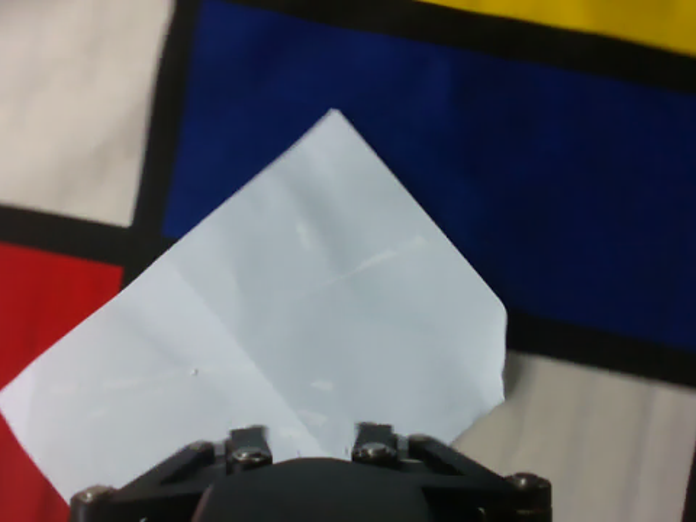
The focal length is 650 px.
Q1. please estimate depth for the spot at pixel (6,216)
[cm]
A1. 42.0 cm

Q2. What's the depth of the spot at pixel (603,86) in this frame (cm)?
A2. 42.7 cm

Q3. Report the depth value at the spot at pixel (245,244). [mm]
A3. 421 mm

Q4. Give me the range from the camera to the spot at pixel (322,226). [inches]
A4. 16.6 in

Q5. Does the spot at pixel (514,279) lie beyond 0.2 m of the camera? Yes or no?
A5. Yes

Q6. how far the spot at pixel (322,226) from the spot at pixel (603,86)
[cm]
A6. 20.2 cm

